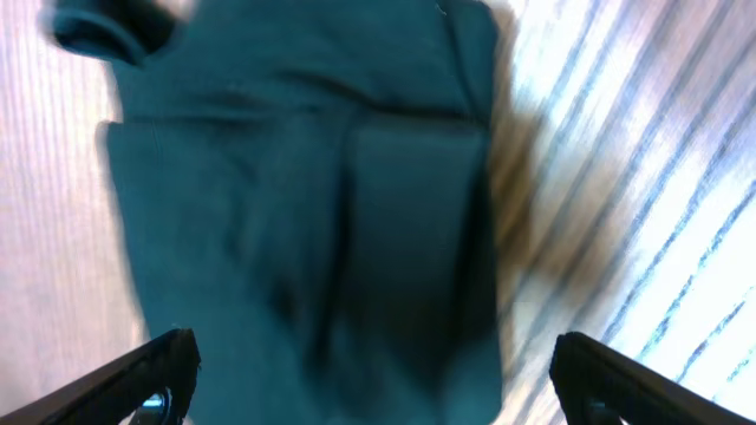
[INFO] the black garment at (298, 143) lateral position vs fingertips: Left 3 cm
[INFO] tool tip to the black garment at (298, 143) along axis: 6 cm
